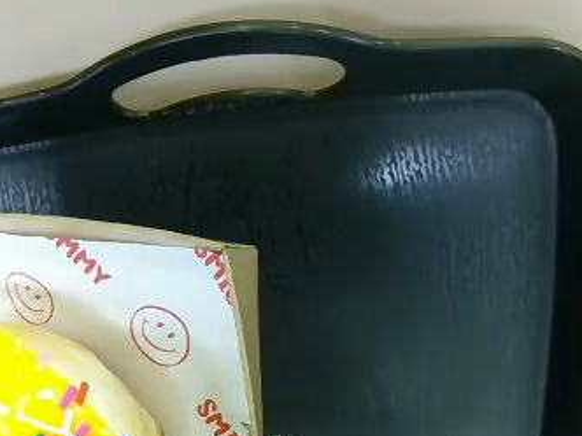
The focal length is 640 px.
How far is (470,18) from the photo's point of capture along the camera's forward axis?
228 millimetres

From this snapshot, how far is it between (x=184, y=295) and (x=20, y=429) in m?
0.053

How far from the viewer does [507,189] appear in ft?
0.795

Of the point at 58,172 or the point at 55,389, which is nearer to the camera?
the point at 55,389

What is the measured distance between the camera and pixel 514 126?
0.236 metres

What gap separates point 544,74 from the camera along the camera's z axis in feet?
0.717

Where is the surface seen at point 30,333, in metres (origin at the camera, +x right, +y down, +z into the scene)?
(-0.064, 0.027, 0.147)

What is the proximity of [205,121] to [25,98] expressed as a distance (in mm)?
68

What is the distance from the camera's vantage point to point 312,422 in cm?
27.2

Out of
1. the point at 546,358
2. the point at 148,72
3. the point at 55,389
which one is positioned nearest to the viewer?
the point at 55,389

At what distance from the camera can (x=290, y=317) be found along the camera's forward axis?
25.8 cm

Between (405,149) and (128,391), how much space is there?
5.56 inches

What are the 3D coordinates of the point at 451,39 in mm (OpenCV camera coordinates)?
(54, -62, 208)

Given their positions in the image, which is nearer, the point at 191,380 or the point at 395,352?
the point at 191,380

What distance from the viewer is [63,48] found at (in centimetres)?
23.4

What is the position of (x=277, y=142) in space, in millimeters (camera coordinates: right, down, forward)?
(-5, -29, 240)

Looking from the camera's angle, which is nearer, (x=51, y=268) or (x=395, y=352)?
(x=51, y=268)

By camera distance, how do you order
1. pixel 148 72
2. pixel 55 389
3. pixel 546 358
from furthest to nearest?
pixel 546 358 → pixel 148 72 → pixel 55 389

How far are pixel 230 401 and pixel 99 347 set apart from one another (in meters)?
0.035

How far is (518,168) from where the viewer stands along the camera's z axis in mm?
240

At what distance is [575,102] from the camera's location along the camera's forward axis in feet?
0.720
